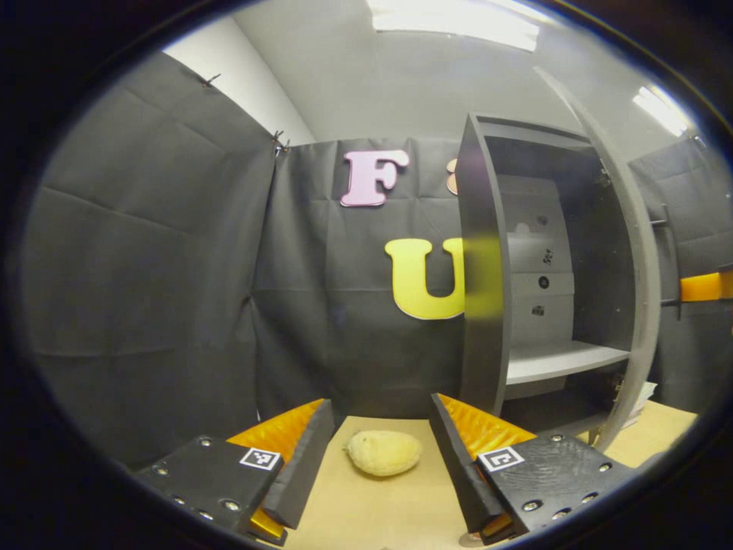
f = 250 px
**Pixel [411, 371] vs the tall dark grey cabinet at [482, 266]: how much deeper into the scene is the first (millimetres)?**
~293 mm

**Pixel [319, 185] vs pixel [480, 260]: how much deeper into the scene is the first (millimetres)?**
~498 mm

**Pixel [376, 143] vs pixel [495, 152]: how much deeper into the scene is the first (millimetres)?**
~542 mm

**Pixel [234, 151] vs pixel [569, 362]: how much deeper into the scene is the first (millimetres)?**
~455 mm

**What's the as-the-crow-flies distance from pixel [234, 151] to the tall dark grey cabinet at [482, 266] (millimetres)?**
~1081 mm

